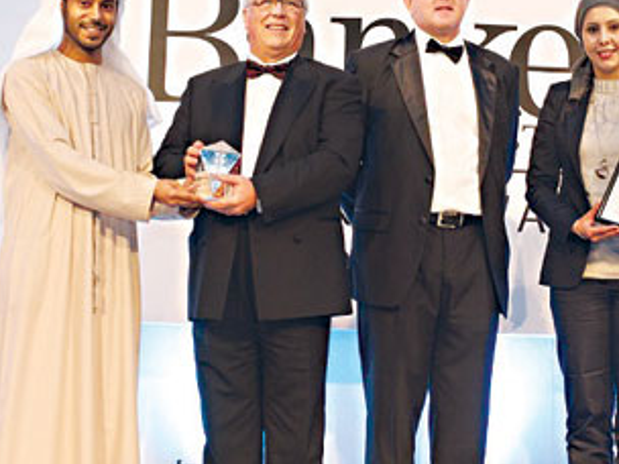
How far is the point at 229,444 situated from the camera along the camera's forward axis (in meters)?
3.45

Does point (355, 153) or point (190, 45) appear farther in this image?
point (190, 45)

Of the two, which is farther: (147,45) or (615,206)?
(147,45)

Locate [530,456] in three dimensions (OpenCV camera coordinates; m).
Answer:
(0.87, 0.88, 4.89)

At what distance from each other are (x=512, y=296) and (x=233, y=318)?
1619 mm

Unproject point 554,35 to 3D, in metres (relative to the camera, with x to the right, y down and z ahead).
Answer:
(0.96, -0.77, 4.90)

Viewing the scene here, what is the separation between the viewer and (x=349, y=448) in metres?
4.90

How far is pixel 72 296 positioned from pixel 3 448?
43 centimetres

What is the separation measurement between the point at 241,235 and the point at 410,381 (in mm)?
631

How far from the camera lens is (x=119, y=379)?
3415 mm

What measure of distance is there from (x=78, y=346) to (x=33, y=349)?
113 mm

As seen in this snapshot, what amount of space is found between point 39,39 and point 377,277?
1.12m

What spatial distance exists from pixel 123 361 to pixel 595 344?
1.29 m

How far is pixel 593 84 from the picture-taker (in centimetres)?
361

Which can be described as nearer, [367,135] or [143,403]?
[367,135]

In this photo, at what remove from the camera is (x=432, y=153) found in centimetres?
358

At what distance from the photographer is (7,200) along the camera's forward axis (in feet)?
11.4

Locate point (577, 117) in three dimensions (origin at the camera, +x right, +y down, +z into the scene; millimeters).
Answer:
(767, -330, 3579)

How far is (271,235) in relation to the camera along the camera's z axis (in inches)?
134

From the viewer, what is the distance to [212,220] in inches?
137

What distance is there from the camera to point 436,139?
362 cm
